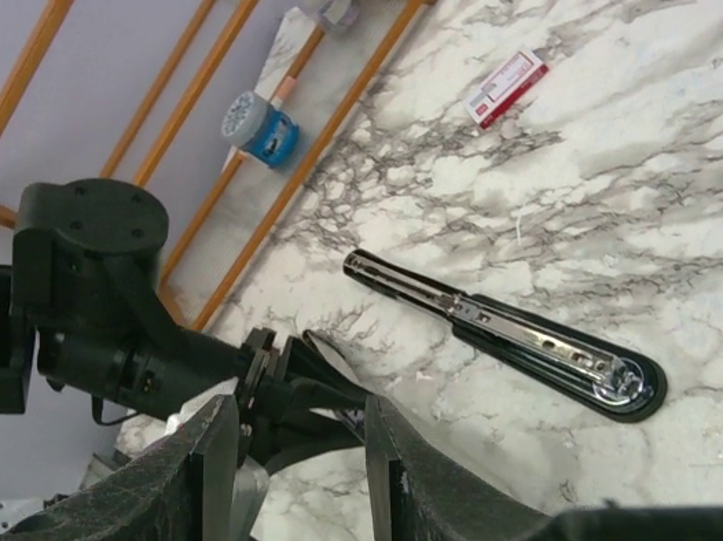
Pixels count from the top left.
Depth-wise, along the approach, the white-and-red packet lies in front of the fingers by 40.2 cm.
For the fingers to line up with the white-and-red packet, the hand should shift 16.7 cm to the right.
